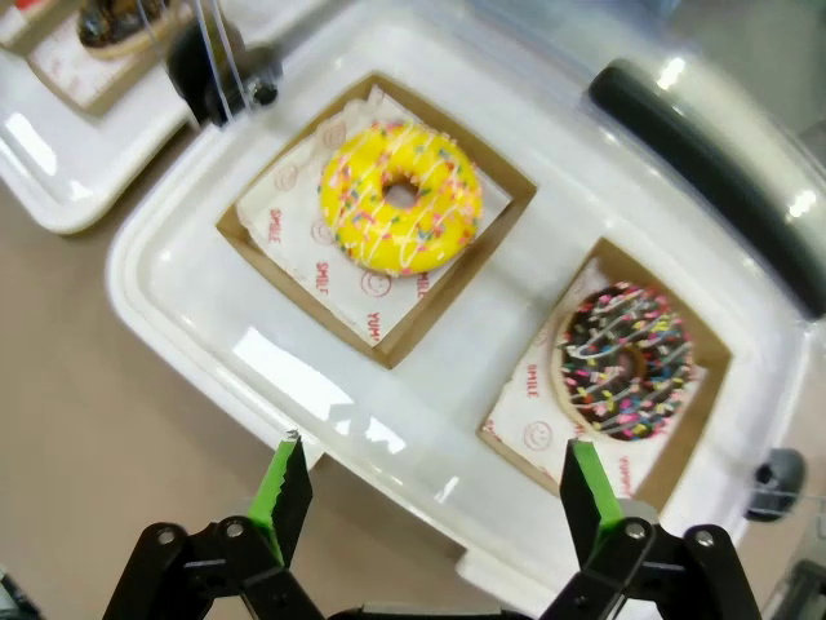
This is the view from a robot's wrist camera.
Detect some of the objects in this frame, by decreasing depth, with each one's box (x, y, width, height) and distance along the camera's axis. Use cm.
1. white paper liner: [480, 258, 225, 239], 27.4 cm
2. brown cardboard tray: [478, 238, 254, 274], 27.3 cm
3. white paper liner: [237, 87, 273, 259], 27.0 cm
4. white plastic tray: [107, 3, 700, 609], 26.4 cm
5. brown cardboard tray: [27, 13, 164, 103], 26.4 cm
6. brown cardboard tray: [217, 72, 320, 296], 26.3 cm
7. white plastic tray: [0, 0, 324, 234], 26.2 cm
8. yellow frosted donut: [320, 123, 161, 153], 24.8 cm
9. chocolate sprinkle donut: [551, 282, 142, 158], 24.6 cm

